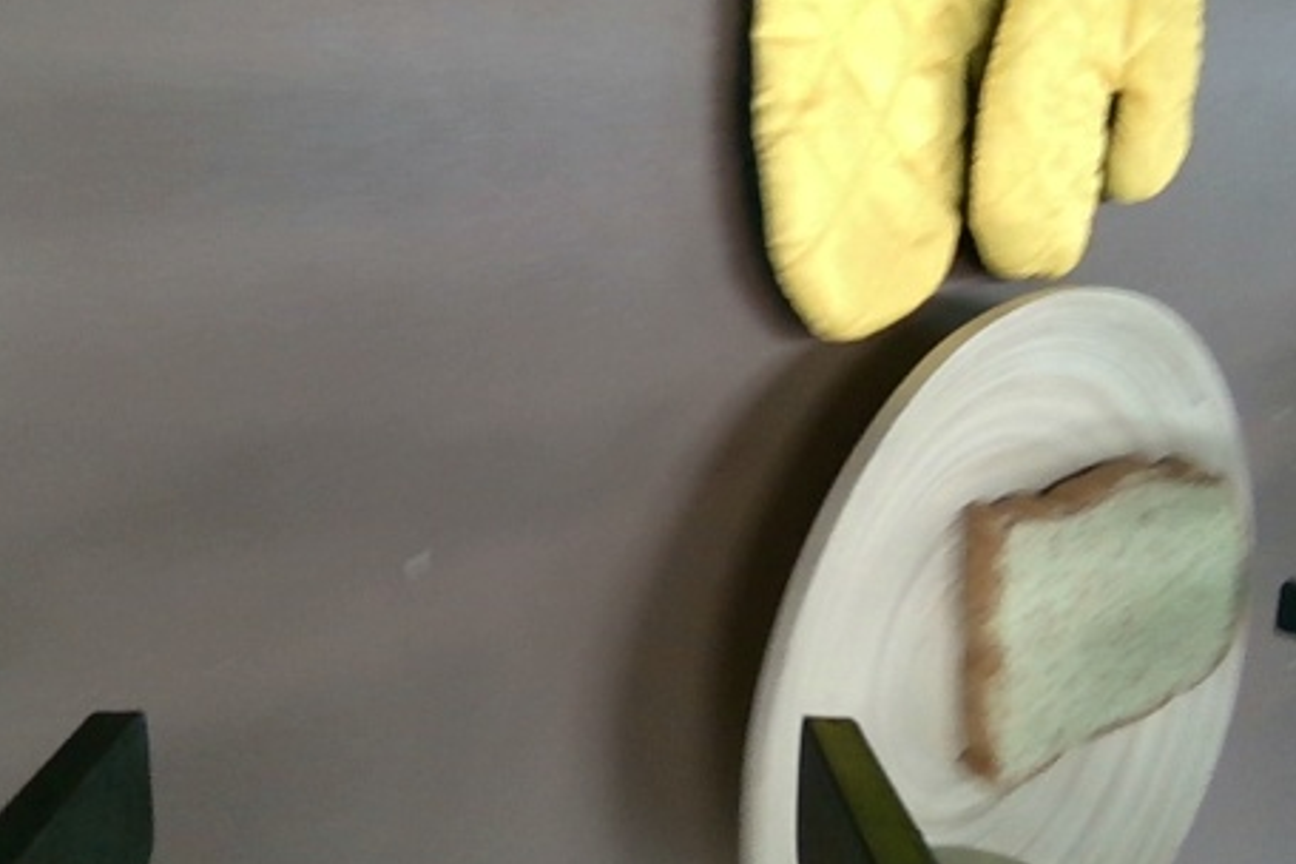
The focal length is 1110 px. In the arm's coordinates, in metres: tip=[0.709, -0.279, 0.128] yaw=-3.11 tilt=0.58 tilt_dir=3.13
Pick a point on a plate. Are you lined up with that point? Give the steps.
Plate: pixel (905, 609)
Spot straight below the gripper: (217, 573)
Error right in the picture ≈ 0.239 m
Error up in the picture ≈ -0.054 m
Picture right, in the arm's axes = (cos(yaw), sin(yaw)) = (cos(-3.11), sin(-3.11)) = (-1.000, -0.032)
Picture up, in the arm's axes = (-sin(yaw), cos(yaw)) = (0.032, -1.000)
Move = error right × picture right + error up × picture up = 0.239 × (-1.000, -0.032) + (-0.054) × (0.032, -1.000) = (-0.241, 0.046) m
Goal = tip + move = (0.709, -0.279) + (-0.241, 0.046) = (0.468, -0.233) m
Length of the move = √((-0.241)² + 0.046²) = 0.245 m
Lined up (within 0.02 m)? 0.245 ≥ 0.02, so no
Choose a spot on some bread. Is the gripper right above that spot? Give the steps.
Bread: pixel (1104, 609)
Spot straight below the gripper: (217, 573)
Error right in the picture ≈ 0.331 m
Error up in the picture ≈ -0.066 m
Picture right, in the arm's axes = (cos(yaw), sin(yaw)) = (cos(-3.11), sin(-3.11)) = (-1.000, -0.032)
Picture up, in the arm's axes = (-sin(yaw), cos(yaw)) = (0.032, -1.000)
Move = error right × picture right + error up × picture up = 0.331 × (-1.000, -0.032) + (-0.066) × (0.032, -1.000) = (-0.333, 0.055) m
Goal = tip + move = (0.709, -0.279) + (-0.333, 0.055) = (0.376, -0.224) m
Length of the move = √((-0.333)² + 0.055²) = 0.338 m
Lined up (within 0.02 m)? 0.338 ≥ 0.02, so no
